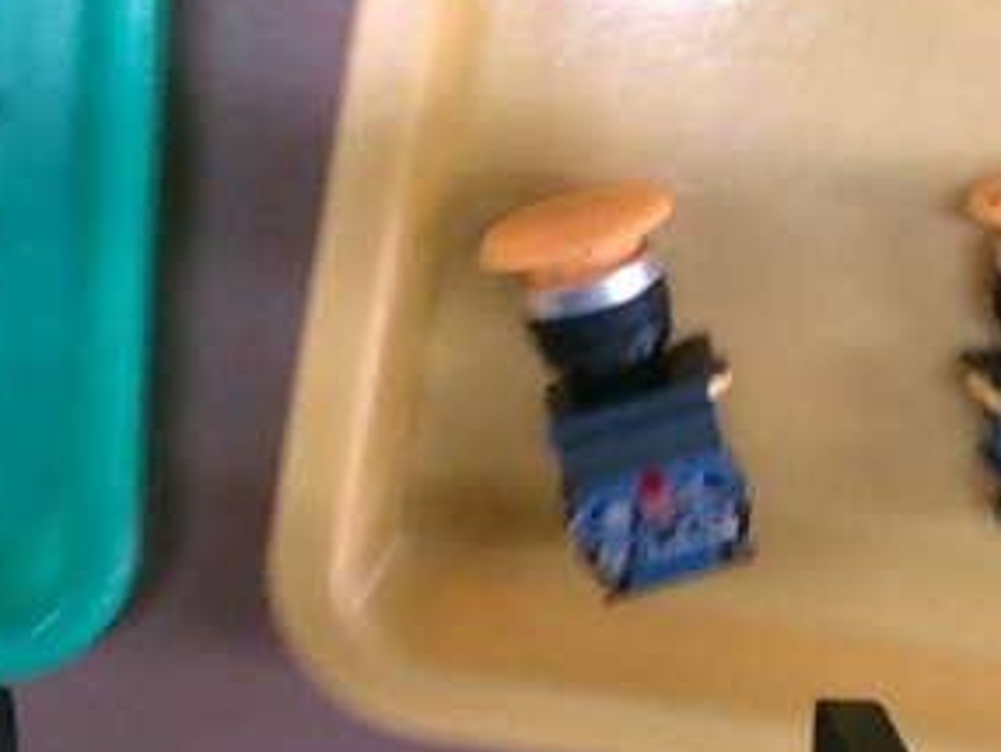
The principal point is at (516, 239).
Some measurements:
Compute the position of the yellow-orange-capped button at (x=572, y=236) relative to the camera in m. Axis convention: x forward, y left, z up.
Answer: (0.263, -0.011, 0.001)
